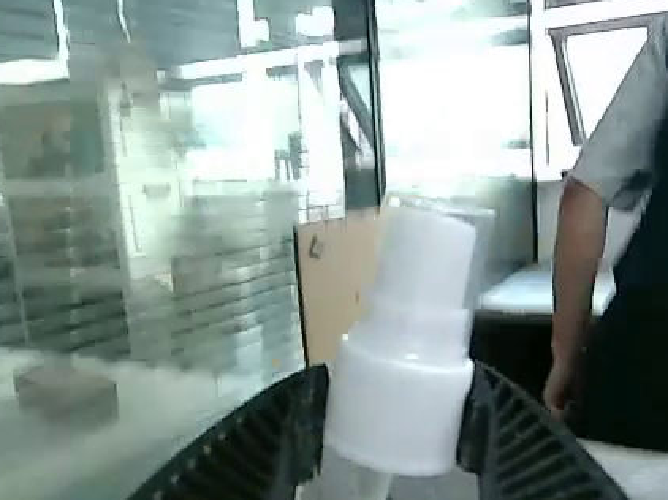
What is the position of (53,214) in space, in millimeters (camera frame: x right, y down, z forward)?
(-266, -33, 723)

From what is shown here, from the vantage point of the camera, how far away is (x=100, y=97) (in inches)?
29.84

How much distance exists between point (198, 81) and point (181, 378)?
0.343 m

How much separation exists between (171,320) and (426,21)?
74.7cm

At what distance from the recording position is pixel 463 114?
55.45 inches

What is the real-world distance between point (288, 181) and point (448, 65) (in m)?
0.533

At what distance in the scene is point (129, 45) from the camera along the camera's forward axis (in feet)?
2.567

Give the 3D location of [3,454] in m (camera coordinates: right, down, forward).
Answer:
(-0.301, 0.189, 0.691)

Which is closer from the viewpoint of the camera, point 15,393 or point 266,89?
point 15,393

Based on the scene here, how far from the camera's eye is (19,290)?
700 millimetres

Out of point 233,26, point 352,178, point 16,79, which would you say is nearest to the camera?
point 16,79

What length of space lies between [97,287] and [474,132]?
2.987 ft

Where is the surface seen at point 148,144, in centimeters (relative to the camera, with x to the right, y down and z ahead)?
(-19.7, -11.2, 80.3)

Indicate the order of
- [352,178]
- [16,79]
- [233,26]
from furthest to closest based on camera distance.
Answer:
[352,178], [233,26], [16,79]

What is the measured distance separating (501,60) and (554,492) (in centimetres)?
157.3

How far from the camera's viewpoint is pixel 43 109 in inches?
28.08

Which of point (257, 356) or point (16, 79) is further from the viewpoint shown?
point (257, 356)

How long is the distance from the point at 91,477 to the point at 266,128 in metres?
0.460

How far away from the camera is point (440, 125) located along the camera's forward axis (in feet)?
4.369

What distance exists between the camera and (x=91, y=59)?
74.8 cm

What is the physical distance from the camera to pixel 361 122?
1103 mm

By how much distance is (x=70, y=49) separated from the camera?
731mm

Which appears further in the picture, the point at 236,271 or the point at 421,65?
the point at 421,65
